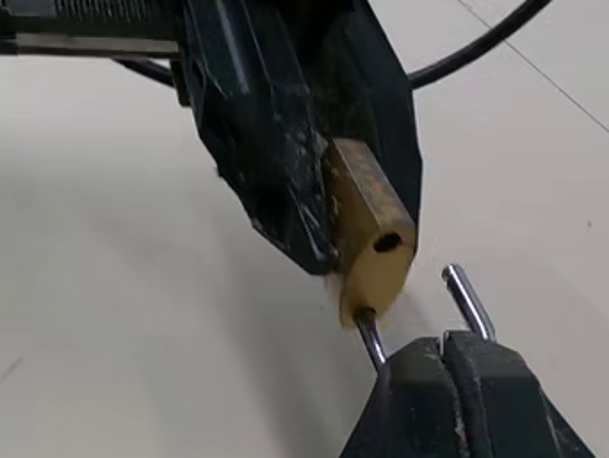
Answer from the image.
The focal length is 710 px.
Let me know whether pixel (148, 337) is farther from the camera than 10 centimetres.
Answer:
yes
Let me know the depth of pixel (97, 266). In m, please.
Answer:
About 0.282 metres from the camera.
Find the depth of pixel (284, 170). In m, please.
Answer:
0.116 metres.
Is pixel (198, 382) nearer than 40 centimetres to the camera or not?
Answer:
yes
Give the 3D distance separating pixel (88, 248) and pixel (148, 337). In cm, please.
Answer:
Straight line: 5.5 centimetres.
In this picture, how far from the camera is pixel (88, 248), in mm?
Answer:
About 290 millimetres.
